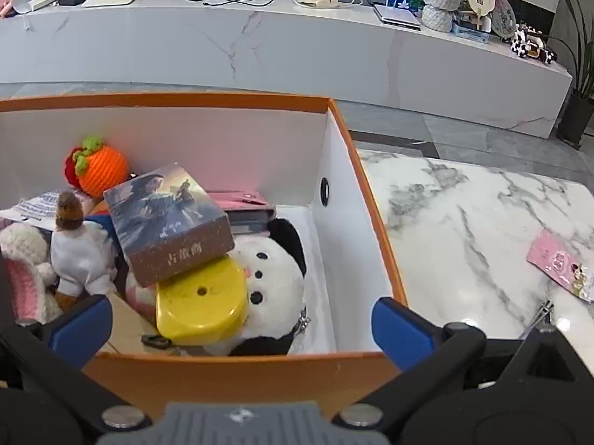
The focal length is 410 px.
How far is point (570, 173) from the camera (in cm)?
116.4
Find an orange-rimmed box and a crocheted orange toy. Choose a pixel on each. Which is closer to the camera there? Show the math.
Orange-rimmed box: at (287, 147), depth ≈ 32.7 cm
Crocheted orange toy: at (95, 167), depth ≈ 29.7 cm
Depths: 29.7 < 32.7
Closer: crocheted orange toy
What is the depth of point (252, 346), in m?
0.222
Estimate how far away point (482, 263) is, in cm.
32.9
